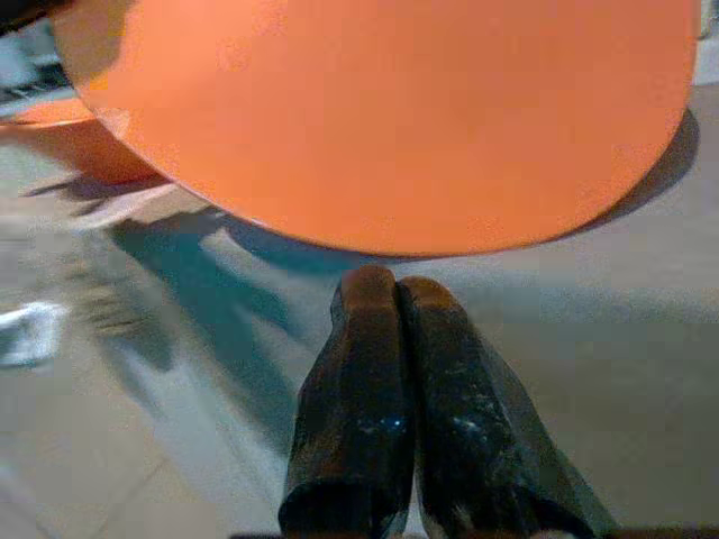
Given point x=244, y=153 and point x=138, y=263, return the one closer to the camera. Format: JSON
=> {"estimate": "point x=244, y=153"}
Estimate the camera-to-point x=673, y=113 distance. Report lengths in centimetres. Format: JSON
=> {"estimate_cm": 15.8}
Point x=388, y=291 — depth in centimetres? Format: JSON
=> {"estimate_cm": 8.4}
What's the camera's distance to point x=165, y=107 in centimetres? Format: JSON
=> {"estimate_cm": 16.1}
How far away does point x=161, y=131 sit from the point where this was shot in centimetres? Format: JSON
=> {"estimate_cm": 15.9}
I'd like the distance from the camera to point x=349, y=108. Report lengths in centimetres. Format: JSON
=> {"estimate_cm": 15.9}
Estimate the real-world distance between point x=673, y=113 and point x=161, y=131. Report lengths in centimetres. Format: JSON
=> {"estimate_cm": 18.0}
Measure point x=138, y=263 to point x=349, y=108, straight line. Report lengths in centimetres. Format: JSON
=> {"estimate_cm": 16.5}
